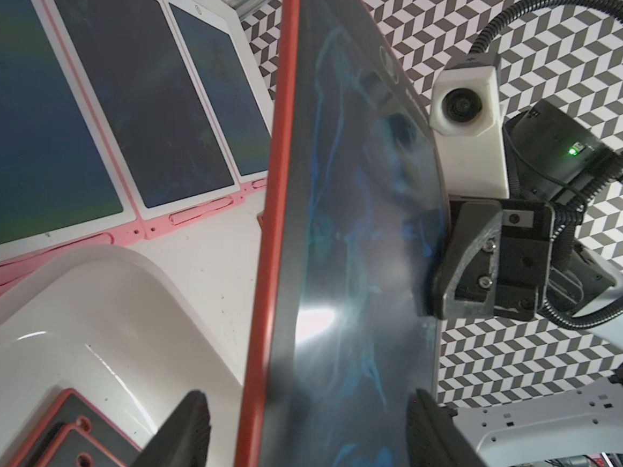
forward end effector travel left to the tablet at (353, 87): 7 centimeters
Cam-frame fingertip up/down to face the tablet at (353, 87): Up
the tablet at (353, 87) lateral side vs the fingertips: Right
